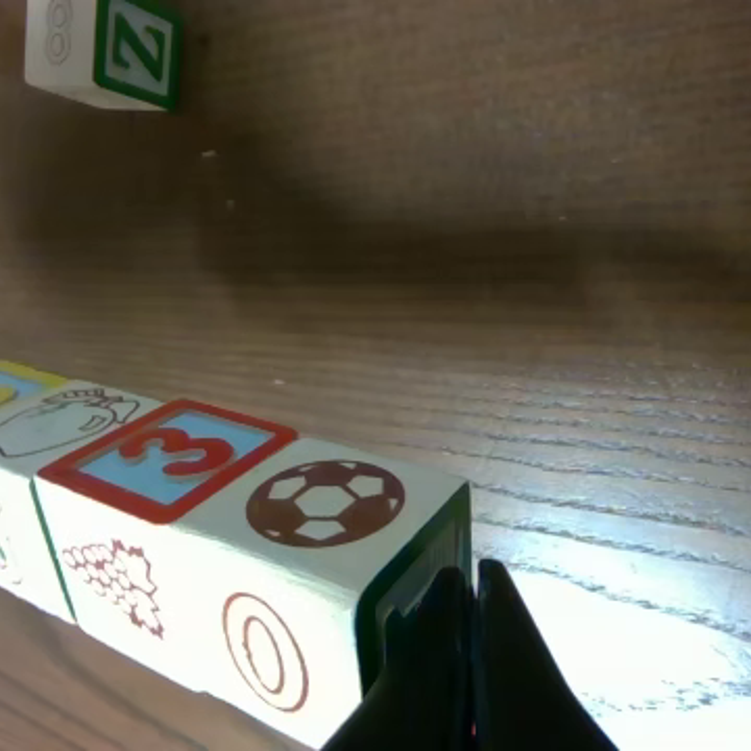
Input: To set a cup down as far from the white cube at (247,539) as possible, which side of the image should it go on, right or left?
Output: Right
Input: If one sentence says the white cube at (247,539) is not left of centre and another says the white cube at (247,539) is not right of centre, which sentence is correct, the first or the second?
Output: The second
